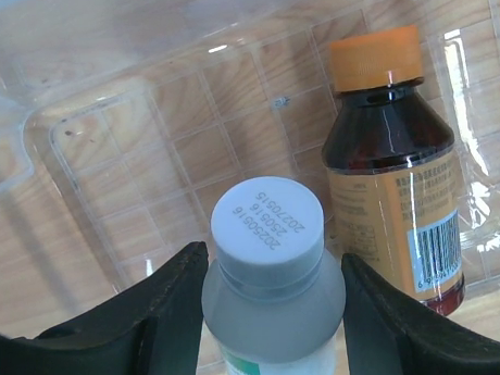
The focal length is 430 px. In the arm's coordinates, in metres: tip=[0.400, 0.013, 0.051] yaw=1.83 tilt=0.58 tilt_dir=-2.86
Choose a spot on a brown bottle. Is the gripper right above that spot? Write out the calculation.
Brown bottle: pixel (390, 160)
Spot straight below the gripper: (275, 257)
Error right in the image ≈ 0.035 m
Error up in the image ≈ 0.037 m
Image right, in the arm's axes = (cos(yaw), sin(yaw)) = (cos(1.83), sin(1.83)) = (-0.256, 0.967)
Image up, in the arm's axes = (-sin(yaw), cos(yaw)) = (-0.967, -0.256)
Move = error right * image right + error up * image up = 0.035 * (-0.256, 0.967) + 0.037 * (-0.967, -0.256) = (-0.045, 0.024) m
Target = tip + move = (0.400, 0.013) + (-0.045, 0.024) = (0.355, 0.037) m
Length of the move = sqrt((-0.045)^2 + 0.024^2) = 0.051 m
Lined up (within 0.02 m)? 0.051 >= 0.02, so no
